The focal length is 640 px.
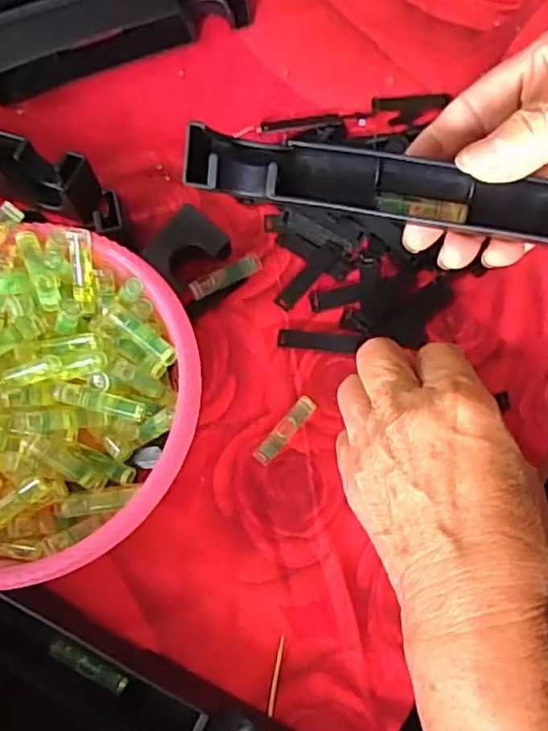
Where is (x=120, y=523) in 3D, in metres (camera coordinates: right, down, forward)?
(-0.065, 0.070, 0.279)

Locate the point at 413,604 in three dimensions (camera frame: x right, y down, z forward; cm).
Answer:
(5.3, 9.2, 23.1)

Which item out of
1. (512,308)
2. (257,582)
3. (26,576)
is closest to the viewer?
(26,576)

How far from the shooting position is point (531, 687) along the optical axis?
0.636 feet

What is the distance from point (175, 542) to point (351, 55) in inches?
12.23

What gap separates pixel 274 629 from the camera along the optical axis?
29.4 cm

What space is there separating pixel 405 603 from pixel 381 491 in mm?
46

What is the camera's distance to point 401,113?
1.316 ft

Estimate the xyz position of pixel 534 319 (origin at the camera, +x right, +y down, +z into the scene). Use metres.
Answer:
(0.140, -0.023, 0.336)

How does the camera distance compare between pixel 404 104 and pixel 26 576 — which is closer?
pixel 26 576

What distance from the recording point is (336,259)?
36.6cm

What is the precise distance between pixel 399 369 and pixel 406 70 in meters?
0.226

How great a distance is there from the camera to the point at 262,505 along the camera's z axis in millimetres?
321

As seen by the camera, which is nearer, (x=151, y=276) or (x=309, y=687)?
(x=309, y=687)

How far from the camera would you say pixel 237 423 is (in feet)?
1.117

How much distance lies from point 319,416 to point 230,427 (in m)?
0.047

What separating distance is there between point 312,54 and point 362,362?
230mm

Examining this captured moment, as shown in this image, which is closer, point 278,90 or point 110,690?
point 110,690

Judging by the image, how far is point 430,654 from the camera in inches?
8.49

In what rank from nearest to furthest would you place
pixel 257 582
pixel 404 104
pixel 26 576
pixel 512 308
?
1. pixel 26 576
2. pixel 257 582
3. pixel 512 308
4. pixel 404 104

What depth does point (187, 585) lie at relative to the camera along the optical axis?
0.310 meters

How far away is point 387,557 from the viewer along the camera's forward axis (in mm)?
251

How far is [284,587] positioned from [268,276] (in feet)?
0.560
